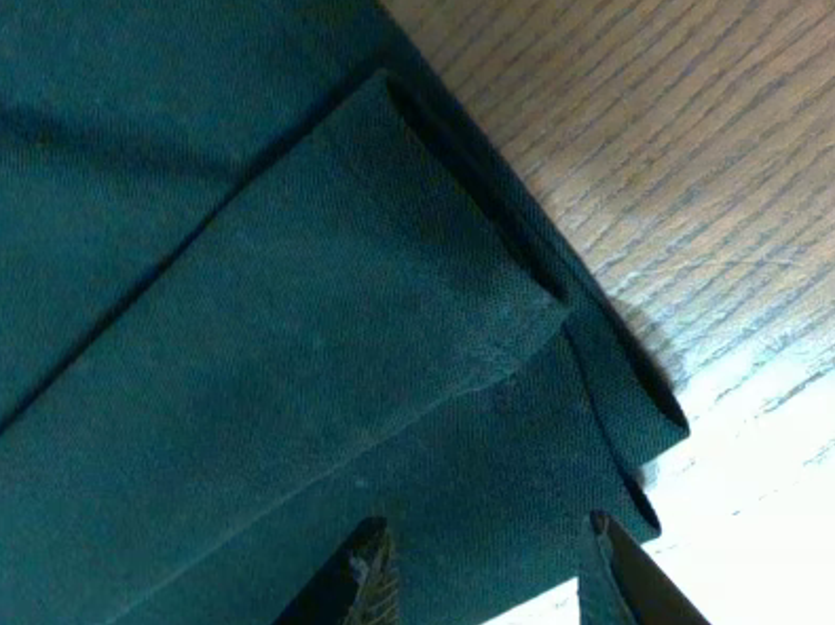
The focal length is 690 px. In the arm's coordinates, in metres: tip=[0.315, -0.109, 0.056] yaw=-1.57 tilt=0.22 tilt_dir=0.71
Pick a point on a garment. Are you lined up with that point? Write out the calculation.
Garment: pixel (214, 319)
Spot straight below the gripper: (526, 391)
Gap right in the image: about -0.077 m
Gap up in the image: about 0.014 m
Image right, in the arm's axes = (cos(yaw), sin(yaw)) = (cos(-1.57), sin(-1.57)) = (0.001, -1.000)
Image up, in the arm's axes = (-sin(yaw), cos(yaw)) = (1.000, 0.001)
Move = gap right * image right + gap up * image up = -0.077 * (0.001, -1.000) + 0.014 * (1.000, 0.001) = (0.014, 0.077) m
New position = tip + move = (0.315, -0.109) + (0.014, 0.077) = (0.329, -0.032) m
Length of the move = sqrt(0.014^2 + 0.077^2) = 0.078 m
Lined up (within 0.02 m)? 0.078 >= 0.02, so no
